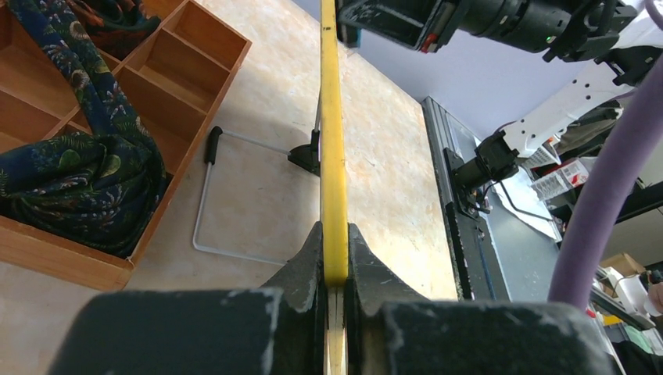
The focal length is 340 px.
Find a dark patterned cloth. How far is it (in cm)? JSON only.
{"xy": [111, 26], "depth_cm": 28.6}
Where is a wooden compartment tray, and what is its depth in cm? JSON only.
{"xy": [176, 73], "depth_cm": 40.1}
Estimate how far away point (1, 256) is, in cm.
21.8
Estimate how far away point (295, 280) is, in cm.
8.3
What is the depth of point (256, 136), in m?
0.445
